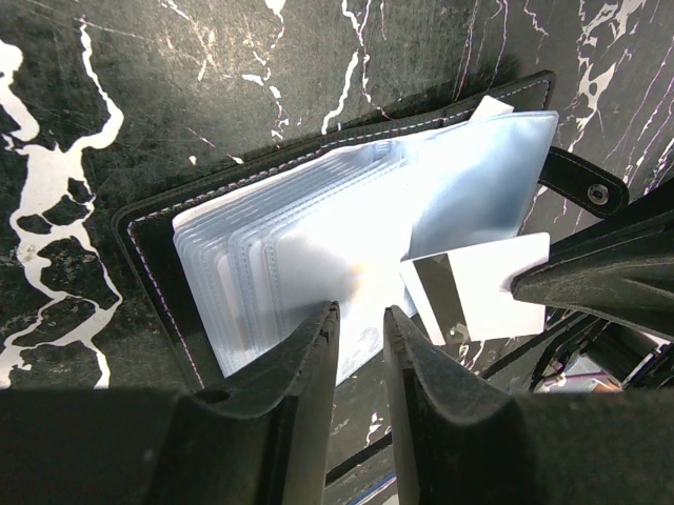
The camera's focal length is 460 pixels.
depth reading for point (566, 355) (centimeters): 48.9
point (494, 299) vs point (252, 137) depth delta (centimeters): 6.1
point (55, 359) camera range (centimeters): 12.8
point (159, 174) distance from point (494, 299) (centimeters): 13.3
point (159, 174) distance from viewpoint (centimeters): 11.3
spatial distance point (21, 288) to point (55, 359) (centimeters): 2.7
